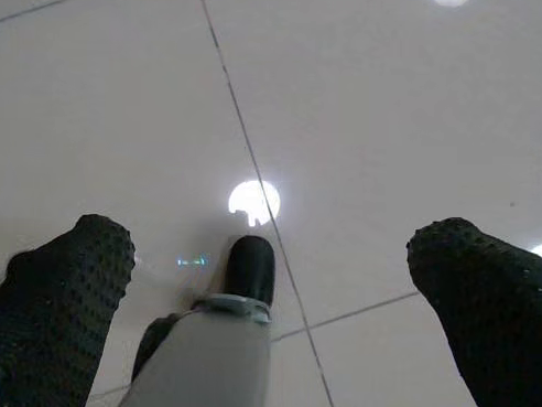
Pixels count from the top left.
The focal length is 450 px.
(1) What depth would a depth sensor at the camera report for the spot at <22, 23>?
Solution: 61.5 cm
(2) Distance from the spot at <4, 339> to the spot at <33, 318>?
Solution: 0.5 cm
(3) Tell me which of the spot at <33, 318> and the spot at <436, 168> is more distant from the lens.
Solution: the spot at <436, 168>
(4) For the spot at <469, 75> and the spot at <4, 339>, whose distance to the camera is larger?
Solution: the spot at <469, 75>
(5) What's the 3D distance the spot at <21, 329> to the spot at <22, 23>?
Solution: 69.7 cm
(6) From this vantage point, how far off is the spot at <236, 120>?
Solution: 62.4 cm
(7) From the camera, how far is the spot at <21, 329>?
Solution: 6.1 cm
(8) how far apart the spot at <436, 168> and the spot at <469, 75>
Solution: 14.2 cm
